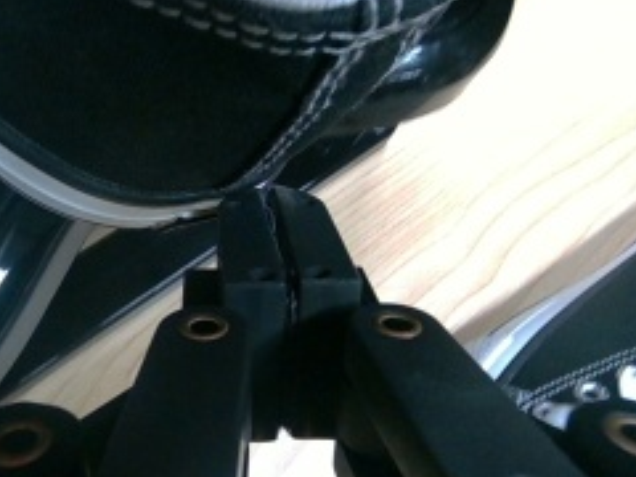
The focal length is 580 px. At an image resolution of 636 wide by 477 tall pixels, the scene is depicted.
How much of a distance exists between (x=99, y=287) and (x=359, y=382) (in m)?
0.159

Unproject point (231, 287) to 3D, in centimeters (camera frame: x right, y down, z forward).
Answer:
(-1.3, 0.7, 8.4)

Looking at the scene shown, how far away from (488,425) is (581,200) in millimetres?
267

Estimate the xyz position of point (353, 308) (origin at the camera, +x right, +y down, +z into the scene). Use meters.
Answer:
(0.005, 0.011, 0.089)

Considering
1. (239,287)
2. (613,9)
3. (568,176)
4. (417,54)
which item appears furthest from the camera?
(613,9)

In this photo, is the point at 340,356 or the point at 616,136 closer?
the point at 340,356

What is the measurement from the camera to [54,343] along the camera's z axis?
19.6 centimetres

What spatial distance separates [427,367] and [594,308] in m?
0.187

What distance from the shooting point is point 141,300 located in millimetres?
214

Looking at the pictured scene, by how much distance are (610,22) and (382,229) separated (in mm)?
205

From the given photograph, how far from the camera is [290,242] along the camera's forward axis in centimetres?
9.7

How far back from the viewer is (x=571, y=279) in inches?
11.16

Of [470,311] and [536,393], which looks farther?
[470,311]

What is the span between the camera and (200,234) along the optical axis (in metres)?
0.231

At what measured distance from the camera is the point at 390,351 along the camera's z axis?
0.075 m

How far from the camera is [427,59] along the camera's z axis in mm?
165

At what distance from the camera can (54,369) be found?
0.199 metres

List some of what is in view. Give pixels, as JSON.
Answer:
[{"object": "black sneaker", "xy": [192, 70]}]
